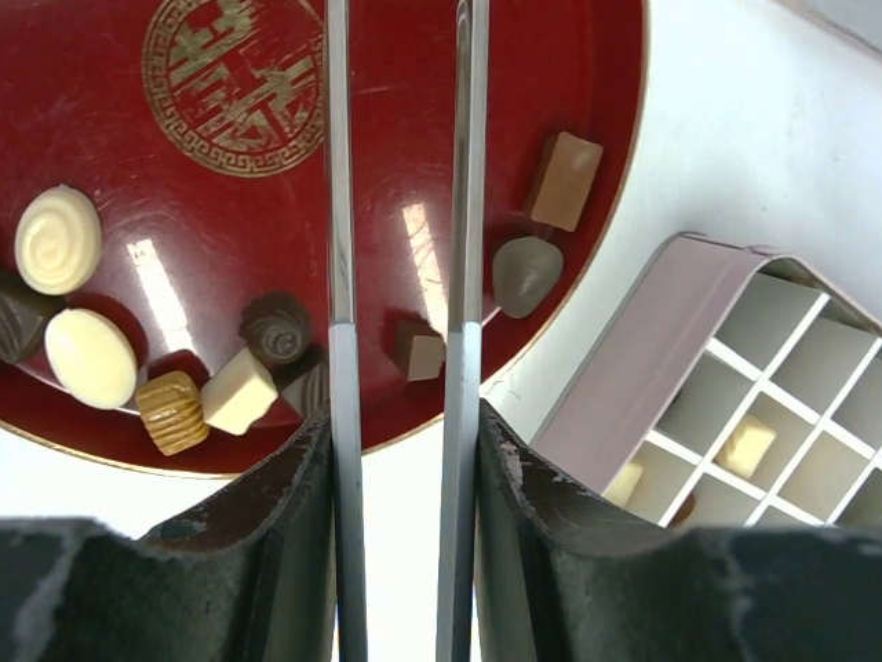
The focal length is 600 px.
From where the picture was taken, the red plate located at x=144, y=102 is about twenty-one centimetres away.
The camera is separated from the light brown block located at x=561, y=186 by twenty-four centimetres.
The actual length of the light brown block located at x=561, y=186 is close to four centimetres.
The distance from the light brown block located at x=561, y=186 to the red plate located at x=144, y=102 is sixteen centimetres.
